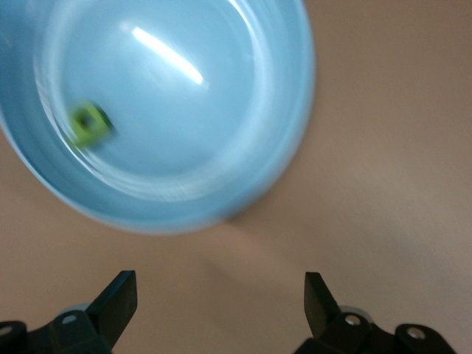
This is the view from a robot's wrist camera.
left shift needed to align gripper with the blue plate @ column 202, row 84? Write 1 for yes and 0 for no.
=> 1
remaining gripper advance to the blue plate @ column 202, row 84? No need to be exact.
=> about 4 cm
